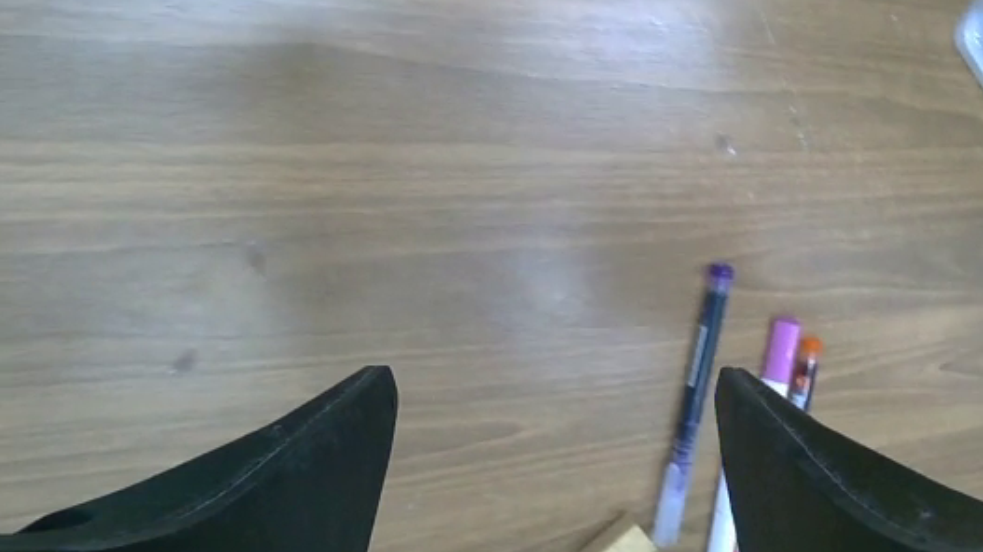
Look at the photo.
**Turning the picture a quarter turn clockwise, is the tan eraser then above or below the pink cap at (786, 332)?**
above

**Turn the image a quarter turn anticlockwise: which of the tan eraser or the pink cap at (786, 332) is then nearer the left-hand edge?**
the pink cap

**Would the horizontal pixel coordinate of the centre be larger than that of the pink cap at (786, 332)?**
no

